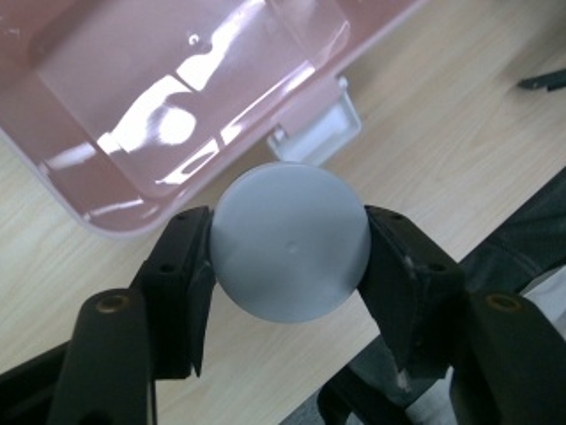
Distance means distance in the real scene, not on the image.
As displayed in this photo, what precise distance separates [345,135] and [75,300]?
0.231m

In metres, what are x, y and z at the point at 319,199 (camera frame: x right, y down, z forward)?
(0.009, -0.003, 0.096)

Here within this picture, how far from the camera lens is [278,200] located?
3.74 inches

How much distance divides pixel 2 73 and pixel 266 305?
0.667ft

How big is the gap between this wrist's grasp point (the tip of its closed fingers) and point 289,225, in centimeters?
1.9

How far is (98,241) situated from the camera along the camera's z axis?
276 millimetres

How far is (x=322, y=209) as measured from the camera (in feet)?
0.315

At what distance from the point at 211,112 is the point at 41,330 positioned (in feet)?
0.687

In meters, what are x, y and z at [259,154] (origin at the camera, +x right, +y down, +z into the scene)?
(-0.019, -0.044, 0.295)

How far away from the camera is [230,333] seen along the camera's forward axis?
309 mm

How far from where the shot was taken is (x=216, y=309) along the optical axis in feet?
0.996

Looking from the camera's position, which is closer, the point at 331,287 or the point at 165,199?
the point at 331,287

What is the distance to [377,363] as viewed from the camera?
46.1cm

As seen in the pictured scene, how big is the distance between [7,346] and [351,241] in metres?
0.300

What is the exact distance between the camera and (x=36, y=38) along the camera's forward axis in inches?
9.75

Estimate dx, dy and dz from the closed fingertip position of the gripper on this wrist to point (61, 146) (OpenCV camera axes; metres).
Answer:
(-0.119, -0.043, 0.082)

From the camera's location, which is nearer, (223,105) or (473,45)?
(223,105)

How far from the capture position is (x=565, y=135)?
35.0cm

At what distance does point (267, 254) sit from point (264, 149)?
20.9 centimetres

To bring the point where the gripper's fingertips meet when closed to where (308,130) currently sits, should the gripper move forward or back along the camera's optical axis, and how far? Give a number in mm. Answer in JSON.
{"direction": "forward", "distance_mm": 75}

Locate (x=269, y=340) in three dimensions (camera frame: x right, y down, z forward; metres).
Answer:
(-0.012, 0.106, 0.317)

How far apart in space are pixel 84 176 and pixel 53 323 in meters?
0.150

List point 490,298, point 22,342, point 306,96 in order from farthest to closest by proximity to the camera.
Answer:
point 22,342 > point 306,96 > point 490,298

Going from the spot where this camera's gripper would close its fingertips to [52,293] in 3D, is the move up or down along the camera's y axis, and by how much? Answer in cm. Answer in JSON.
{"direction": "down", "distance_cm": 5.3}

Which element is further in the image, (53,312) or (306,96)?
(53,312)

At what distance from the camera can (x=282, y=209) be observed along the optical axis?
3.75 inches

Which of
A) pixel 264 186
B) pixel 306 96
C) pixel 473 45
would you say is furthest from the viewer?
pixel 473 45
